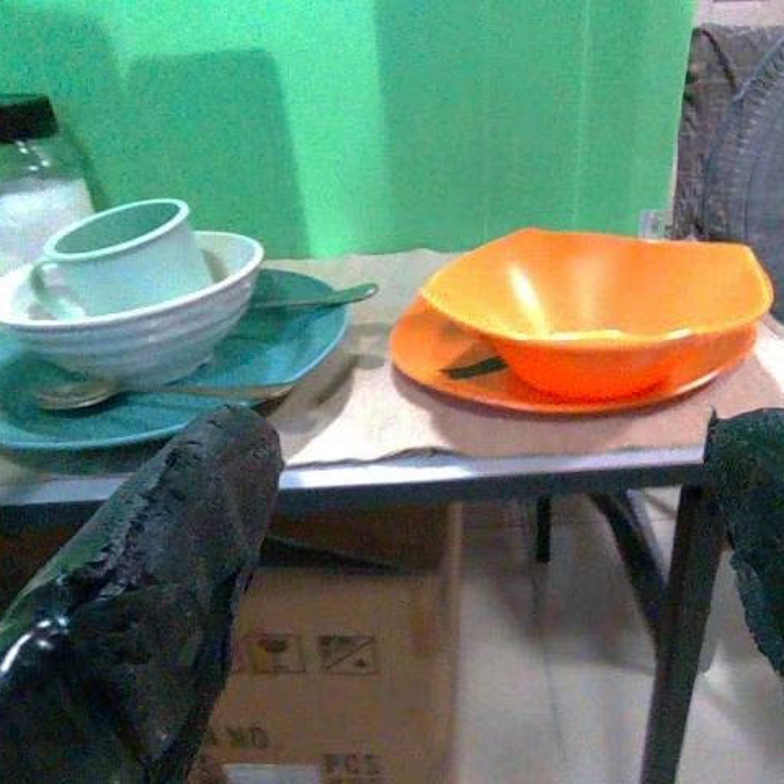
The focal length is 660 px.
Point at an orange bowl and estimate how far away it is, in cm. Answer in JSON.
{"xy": [596, 317], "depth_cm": 42.4}
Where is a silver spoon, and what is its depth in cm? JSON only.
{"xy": [66, 396], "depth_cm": 37.3}
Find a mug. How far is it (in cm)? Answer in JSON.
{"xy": [131, 257], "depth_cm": 35.7}
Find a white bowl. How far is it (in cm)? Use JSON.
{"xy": [152, 343], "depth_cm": 35.5}
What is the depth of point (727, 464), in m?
0.09
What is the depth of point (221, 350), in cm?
42.8
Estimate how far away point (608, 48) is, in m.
0.53
